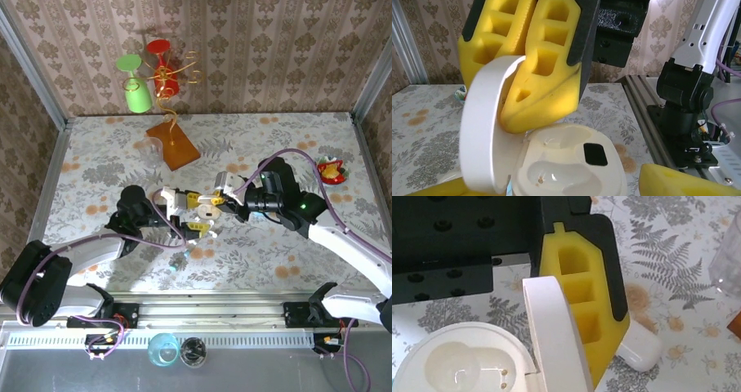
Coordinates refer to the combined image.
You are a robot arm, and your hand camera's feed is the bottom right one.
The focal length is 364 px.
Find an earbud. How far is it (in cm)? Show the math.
Position in the image: (639, 346)
Endpoints: (627, 364), (649, 332)
Apparent size = √((649 - 627)² + (364 - 332)²) = 39 px
Actual size ≈ 4.1 cm
Distance = focal length × actual size / apparent size = 364 × 4.1 / 39 = 38.3 cm
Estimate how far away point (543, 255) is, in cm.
12.7
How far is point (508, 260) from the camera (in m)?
0.168
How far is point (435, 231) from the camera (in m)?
0.138
